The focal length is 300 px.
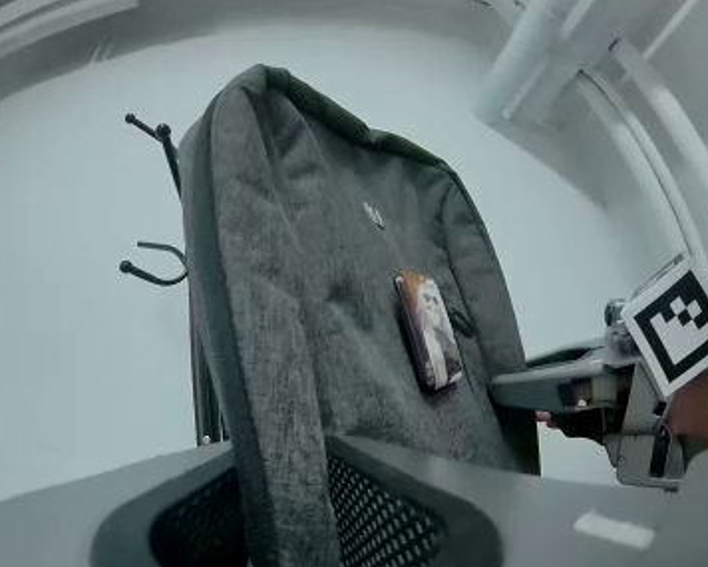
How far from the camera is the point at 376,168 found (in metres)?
0.265

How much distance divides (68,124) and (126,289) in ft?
2.746

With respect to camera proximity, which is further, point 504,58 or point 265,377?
point 504,58

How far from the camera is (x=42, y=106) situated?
77.1 centimetres

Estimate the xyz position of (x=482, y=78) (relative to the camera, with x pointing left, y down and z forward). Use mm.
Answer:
(-665, -995, 1318)

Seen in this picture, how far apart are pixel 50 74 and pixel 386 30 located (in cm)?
172.5

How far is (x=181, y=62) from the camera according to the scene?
97.4 centimetres

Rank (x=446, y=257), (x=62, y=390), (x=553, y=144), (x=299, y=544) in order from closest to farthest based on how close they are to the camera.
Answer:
(x=299, y=544) → (x=446, y=257) → (x=62, y=390) → (x=553, y=144)

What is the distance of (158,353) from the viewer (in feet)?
2.003

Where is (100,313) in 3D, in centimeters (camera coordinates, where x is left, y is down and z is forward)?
(65.1, 7.5, 60.2)

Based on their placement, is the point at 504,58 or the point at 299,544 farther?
the point at 504,58

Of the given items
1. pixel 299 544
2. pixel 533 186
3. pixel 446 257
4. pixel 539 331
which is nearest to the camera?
pixel 299 544

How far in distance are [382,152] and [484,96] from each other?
1.182 metres

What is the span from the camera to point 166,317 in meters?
0.644

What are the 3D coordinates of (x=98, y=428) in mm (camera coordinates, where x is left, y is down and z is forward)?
(600, 356, 510)

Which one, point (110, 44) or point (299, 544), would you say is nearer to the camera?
point (299, 544)

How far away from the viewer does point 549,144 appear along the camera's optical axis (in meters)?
1.249

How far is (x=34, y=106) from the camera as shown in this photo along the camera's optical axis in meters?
0.763

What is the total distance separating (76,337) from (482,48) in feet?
7.386

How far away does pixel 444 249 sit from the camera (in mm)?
282

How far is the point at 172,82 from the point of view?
0.923 meters

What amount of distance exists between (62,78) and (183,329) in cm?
145.7

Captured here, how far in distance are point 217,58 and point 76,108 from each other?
0.633 metres
